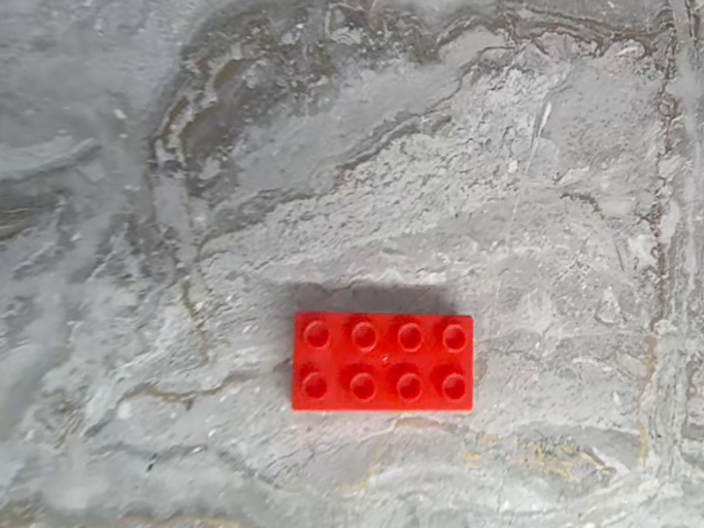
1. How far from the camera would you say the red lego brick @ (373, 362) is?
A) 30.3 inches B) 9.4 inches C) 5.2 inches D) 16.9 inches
B
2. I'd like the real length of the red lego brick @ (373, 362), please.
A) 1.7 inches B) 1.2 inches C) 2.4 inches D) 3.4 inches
C
